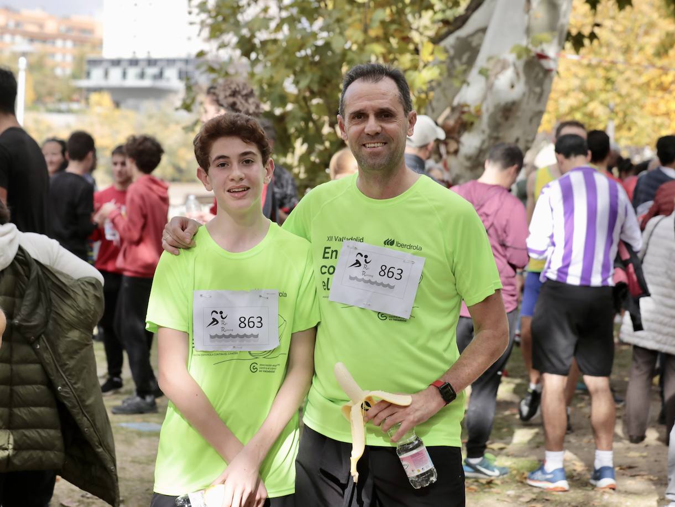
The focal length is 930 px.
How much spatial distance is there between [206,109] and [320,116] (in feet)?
10.2

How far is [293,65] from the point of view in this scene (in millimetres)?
8821

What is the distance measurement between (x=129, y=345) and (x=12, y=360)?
3.80m

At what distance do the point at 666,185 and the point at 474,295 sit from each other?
5074mm

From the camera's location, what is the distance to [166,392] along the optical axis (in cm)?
293

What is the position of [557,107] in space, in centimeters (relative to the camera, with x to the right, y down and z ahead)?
(665, -440, 2803)

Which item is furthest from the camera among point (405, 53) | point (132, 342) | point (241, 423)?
point (405, 53)

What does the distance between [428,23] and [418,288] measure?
31.3 feet

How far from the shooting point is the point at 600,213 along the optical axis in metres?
5.87

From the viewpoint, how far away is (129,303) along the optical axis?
25.1 feet

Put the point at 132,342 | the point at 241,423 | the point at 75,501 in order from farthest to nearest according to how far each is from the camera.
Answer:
the point at 132,342 → the point at 75,501 → the point at 241,423

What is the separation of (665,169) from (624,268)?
3.52 meters

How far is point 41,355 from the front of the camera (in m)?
3.88

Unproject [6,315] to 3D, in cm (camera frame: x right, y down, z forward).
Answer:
(-135, 25, 382)

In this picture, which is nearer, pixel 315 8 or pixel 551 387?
pixel 551 387

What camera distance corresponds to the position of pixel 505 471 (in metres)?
6.33

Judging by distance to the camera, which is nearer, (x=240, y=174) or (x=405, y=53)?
(x=240, y=174)

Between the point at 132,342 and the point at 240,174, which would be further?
the point at 132,342

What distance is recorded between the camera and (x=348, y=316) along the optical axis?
3.00 metres

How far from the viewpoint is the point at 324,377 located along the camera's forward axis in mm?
3052

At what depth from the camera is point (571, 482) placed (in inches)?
244

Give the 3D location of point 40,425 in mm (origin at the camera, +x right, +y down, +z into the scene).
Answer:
(-1232, 713, 3887)

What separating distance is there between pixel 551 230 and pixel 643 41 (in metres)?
22.7
